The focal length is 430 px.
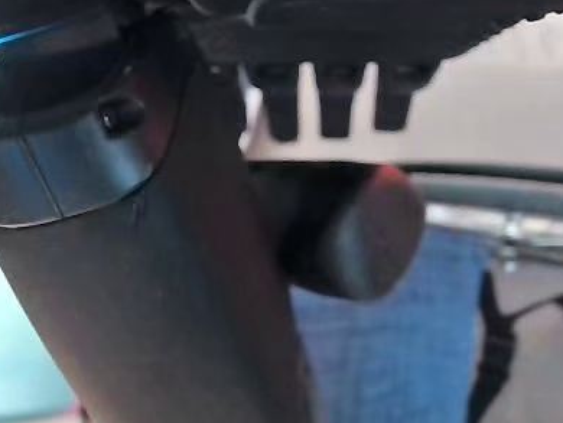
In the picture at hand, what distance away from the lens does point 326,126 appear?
0.473ft

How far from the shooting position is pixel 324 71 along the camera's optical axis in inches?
4.28

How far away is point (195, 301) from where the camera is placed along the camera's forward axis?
0.207ft

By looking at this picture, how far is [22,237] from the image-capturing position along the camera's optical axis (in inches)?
2.19

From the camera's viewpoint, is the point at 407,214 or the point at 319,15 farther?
the point at 407,214

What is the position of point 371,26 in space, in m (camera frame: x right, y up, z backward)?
(0.014, 0.029, -0.067)

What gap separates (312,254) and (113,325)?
4.5 cm

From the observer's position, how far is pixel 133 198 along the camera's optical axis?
5.4cm

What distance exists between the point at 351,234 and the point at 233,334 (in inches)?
1.51

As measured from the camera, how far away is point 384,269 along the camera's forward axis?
0.104 meters

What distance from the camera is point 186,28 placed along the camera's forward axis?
64mm

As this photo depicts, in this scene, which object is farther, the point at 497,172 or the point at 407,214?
the point at 497,172

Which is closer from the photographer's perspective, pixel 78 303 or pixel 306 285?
pixel 78 303

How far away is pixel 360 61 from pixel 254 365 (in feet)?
0.204

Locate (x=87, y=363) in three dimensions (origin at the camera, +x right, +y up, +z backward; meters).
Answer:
(-0.030, -0.023, -0.068)

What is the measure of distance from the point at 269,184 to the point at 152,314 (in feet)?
0.162

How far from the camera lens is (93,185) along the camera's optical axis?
0.171 feet
